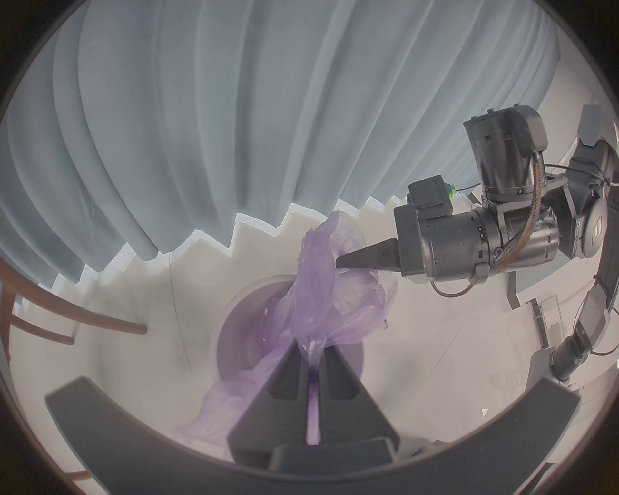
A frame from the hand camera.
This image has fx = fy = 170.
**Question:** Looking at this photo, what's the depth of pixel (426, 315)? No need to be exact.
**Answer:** Approximately 55 centimeters

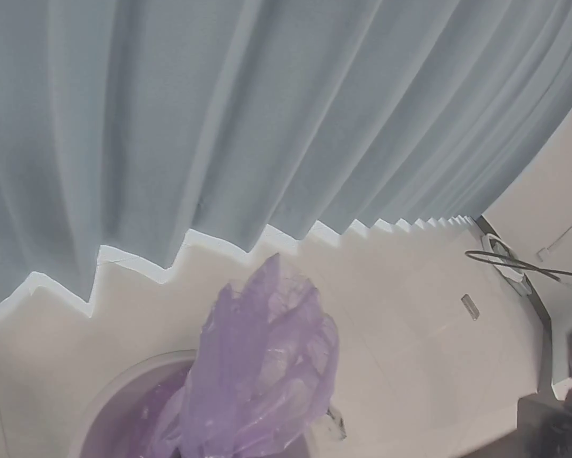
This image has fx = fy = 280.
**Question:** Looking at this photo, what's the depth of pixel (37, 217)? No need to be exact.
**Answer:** Approximately 29 centimeters

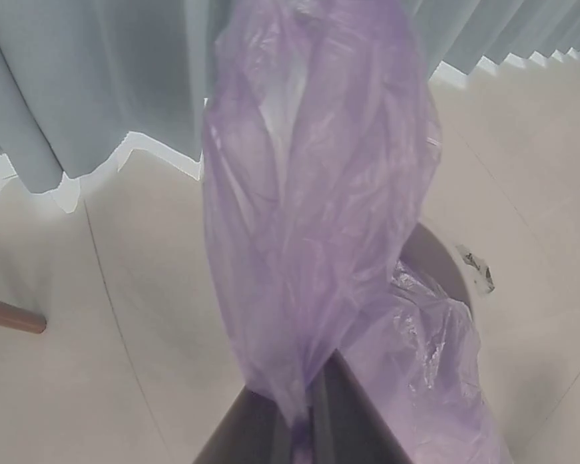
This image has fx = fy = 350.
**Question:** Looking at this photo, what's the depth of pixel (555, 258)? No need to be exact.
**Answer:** Approximately 65 centimeters

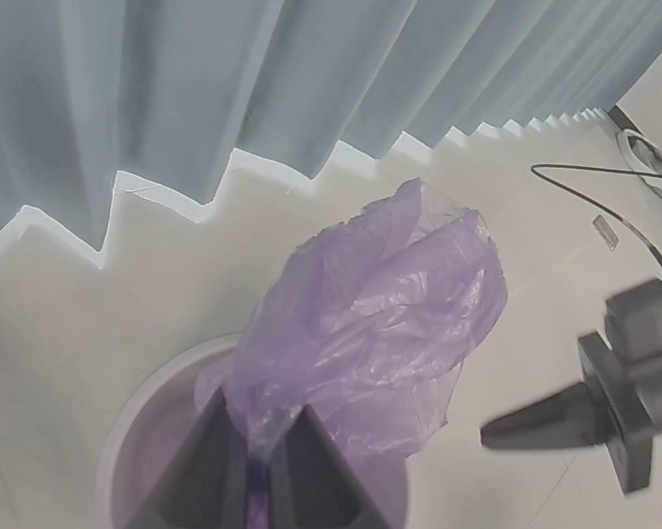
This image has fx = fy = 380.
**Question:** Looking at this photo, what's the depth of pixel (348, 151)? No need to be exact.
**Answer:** Approximately 77 centimeters

